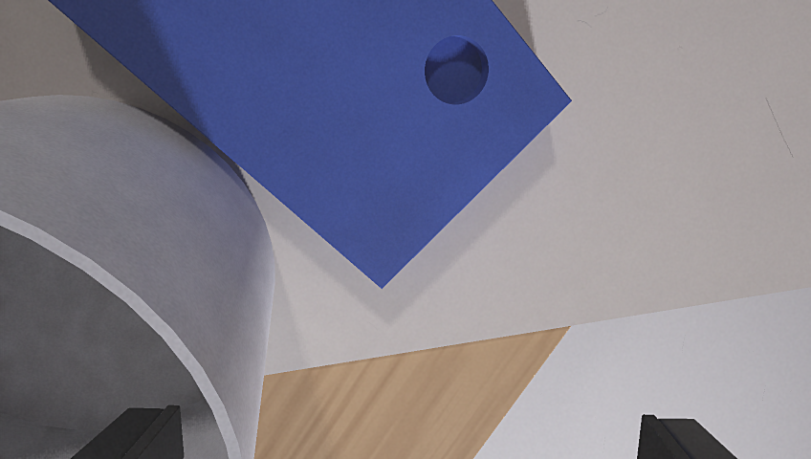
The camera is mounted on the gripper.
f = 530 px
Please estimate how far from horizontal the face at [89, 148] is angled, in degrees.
about 90 degrees
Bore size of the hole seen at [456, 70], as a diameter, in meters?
about 0.021 meters
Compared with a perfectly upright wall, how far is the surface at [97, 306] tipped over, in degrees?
about 90 degrees
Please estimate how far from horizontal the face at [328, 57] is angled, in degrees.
about 0 degrees
